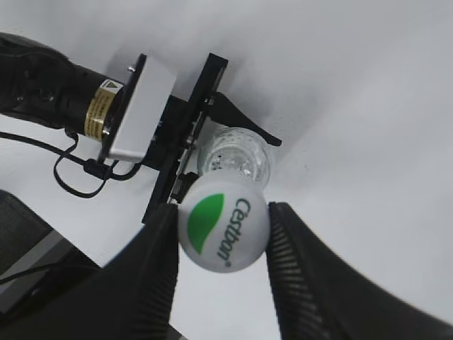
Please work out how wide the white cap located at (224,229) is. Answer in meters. Roughly 0.029 m.
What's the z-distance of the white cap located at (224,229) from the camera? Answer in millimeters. Approximately 109 mm.
